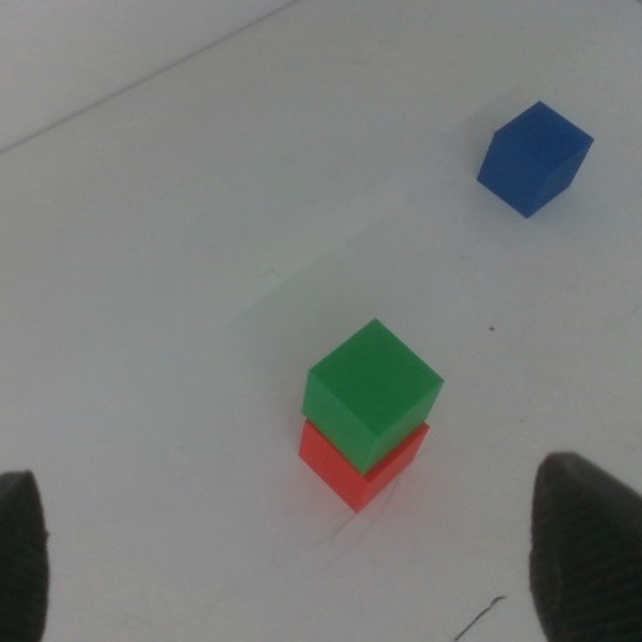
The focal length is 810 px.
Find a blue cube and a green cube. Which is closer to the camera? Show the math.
Blue cube: at (537, 152), depth: about 57.2 cm
Green cube: at (373, 386), depth: about 40.3 cm
Comparison: 40.3 < 57.2
Closer: green cube
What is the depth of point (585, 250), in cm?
58.5
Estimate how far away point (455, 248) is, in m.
0.588
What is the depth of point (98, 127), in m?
0.658
